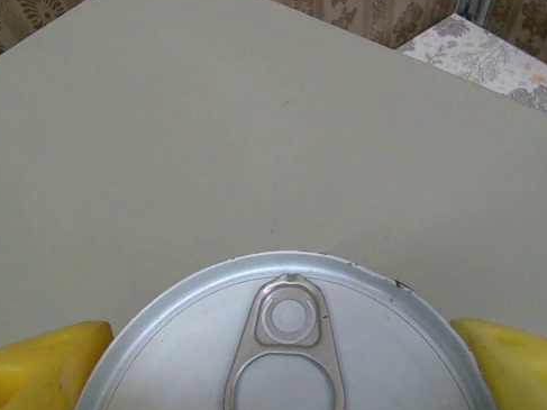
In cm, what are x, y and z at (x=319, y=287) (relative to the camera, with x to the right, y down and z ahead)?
(0.9, 1.6, 8.6)

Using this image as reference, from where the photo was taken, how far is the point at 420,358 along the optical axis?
0.257 feet

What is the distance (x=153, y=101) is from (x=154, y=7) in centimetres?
7.8

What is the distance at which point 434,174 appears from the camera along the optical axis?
0.173 meters

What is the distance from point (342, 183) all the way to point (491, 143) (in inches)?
2.55

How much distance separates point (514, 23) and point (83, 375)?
0.858m

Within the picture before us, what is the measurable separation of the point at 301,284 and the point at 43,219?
137mm

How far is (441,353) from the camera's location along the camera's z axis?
7.8cm

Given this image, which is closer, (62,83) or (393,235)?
(393,235)

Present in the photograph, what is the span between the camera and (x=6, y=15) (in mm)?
361

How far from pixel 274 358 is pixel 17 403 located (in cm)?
4.1

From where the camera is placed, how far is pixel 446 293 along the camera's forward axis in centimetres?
14.9

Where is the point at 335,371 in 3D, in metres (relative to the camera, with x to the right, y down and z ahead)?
(0.011, 0.029, 0.078)

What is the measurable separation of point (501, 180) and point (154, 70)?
169mm

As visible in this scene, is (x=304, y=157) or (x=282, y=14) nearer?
(x=304, y=157)

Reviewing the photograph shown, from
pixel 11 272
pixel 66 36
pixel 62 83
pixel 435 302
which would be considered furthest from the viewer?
pixel 66 36

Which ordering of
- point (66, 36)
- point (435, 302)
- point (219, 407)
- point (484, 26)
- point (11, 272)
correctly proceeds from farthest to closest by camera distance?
1. point (484, 26)
2. point (66, 36)
3. point (11, 272)
4. point (435, 302)
5. point (219, 407)

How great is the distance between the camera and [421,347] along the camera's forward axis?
0.260 ft

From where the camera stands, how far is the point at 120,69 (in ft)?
0.735

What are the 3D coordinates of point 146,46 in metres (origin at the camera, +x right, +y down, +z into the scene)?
(-0.068, -0.086, 0.231)

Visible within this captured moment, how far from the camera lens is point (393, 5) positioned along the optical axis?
0.661 m

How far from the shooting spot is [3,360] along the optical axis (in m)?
0.077

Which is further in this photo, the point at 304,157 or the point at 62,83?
the point at 62,83
